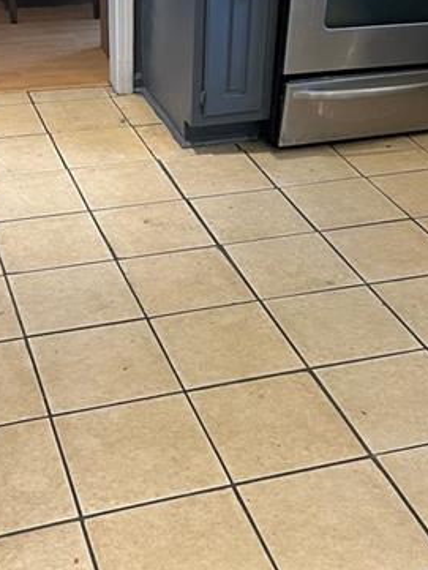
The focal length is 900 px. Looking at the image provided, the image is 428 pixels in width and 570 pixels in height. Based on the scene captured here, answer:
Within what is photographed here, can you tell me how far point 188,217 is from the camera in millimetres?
2525

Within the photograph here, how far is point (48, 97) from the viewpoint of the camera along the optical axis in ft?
10.8

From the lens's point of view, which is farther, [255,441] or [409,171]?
[409,171]

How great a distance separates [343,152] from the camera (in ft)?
9.70

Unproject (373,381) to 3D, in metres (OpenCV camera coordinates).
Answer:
(0.34, 0.20, 1.92)

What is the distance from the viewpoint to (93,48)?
3834mm

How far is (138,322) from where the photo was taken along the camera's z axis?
6.78 feet

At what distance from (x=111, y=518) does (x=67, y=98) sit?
2.09m

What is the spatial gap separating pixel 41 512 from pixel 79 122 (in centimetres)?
183

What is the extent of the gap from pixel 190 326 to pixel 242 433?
385mm

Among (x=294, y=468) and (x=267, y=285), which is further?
(x=267, y=285)

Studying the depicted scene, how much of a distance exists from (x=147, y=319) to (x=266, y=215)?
63 cm

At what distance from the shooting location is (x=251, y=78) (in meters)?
2.79

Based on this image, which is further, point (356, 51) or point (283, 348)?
point (356, 51)

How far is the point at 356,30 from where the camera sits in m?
2.76

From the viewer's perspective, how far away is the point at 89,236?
2411 mm

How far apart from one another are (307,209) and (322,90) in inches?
18.0

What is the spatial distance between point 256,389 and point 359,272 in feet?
1.88

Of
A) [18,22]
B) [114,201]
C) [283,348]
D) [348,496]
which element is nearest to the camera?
[348,496]

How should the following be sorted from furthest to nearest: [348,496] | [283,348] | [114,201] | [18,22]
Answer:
[18,22] → [114,201] → [283,348] → [348,496]

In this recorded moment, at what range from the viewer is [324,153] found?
2942mm

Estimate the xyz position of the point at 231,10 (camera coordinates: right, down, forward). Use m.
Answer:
(0.05, -0.81, 2.66)

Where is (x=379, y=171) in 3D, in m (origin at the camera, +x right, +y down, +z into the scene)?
(0.52, -0.36, 2.85)
